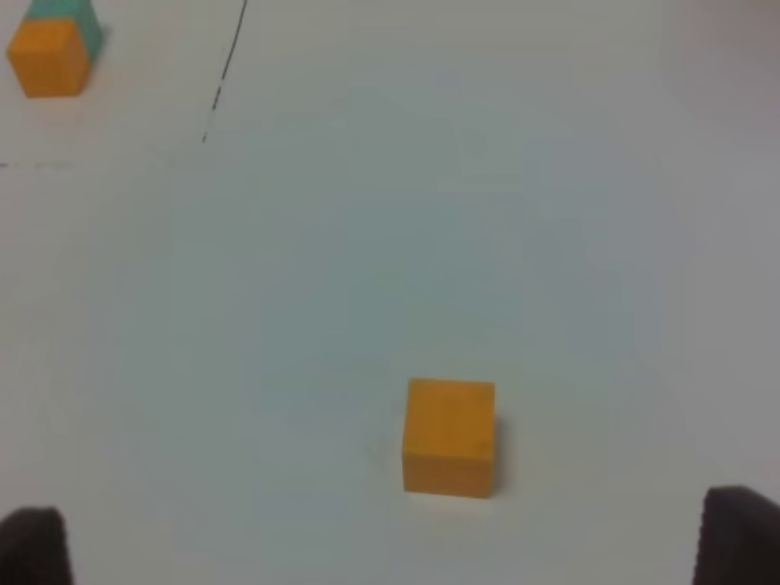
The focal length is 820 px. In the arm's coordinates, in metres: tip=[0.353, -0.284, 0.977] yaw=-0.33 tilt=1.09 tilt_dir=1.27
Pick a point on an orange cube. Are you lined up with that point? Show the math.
Orange cube: pixel (449, 436)
Where the gripper would land, going straight down: below the image
Gap right in the image ~ 0.030 m
Gap up in the image ~ 0.144 m
Image right, in the arm's axes = (cos(yaw), sin(yaw)) = (cos(-0.33), sin(-0.33)) = (0.946, -0.324)
Image up, in the arm's axes = (-sin(yaw), cos(yaw)) = (0.324, 0.946)
Move = gap right * image right + gap up * image up = 0.030 * (0.946, -0.324) + 0.144 * (0.324, 0.946) = (0.075, 0.127) m
Target = tip + move = (0.353, -0.284) + (0.075, 0.127) = (0.428, -0.157) m
Length of the move = sqrt(0.075**2 + 0.127**2) = 0.147 m
Lined up (within 0.02 m)? 0.147 >= 0.02, so no
